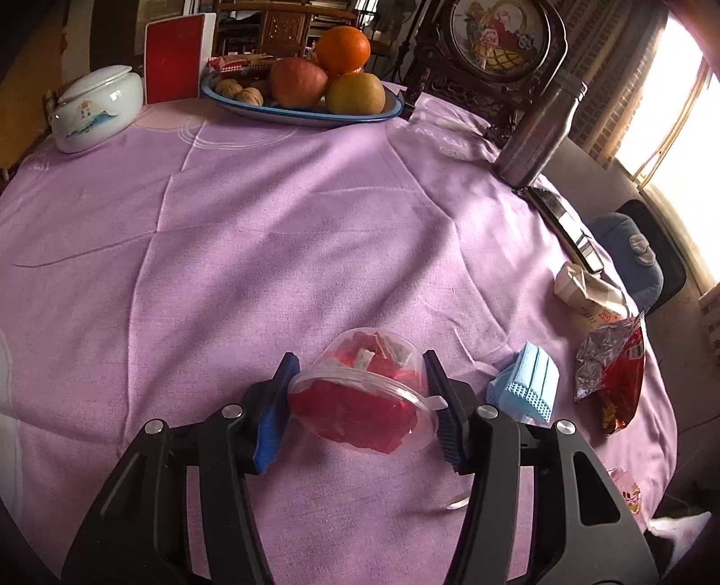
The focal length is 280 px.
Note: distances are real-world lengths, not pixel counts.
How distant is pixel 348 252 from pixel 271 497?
5.88 inches

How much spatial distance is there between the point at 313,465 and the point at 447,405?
0.225 ft

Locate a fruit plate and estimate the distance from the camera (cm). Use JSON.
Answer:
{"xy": [252, 110], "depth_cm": 24.4}

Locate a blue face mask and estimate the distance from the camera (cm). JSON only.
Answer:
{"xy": [524, 383], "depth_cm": 12.3}

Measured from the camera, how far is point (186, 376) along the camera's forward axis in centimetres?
10.8

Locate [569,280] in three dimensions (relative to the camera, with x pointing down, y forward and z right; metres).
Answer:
(-0.008, 0.209, 0.197)

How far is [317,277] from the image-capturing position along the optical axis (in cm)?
16.3

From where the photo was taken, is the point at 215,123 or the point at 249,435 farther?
the point at 215,123

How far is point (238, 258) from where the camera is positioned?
154 millimetres

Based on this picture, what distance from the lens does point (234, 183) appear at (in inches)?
7.36

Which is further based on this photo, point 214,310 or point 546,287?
point 546,287

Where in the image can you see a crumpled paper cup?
[585,288]

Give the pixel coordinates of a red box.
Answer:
(176, 59)

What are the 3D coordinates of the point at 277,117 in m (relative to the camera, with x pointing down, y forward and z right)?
(-0.190, 0.256, -0.093)

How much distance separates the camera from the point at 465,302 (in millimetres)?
187

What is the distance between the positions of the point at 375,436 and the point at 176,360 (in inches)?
3.91

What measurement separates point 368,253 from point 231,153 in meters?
0.16

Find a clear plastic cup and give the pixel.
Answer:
(360, 405)

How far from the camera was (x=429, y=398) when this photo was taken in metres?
0.09

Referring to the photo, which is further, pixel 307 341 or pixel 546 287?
pixel 546 287

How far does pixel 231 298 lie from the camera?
139 mm

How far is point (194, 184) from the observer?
17.7cm

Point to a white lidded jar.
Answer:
(92,108)
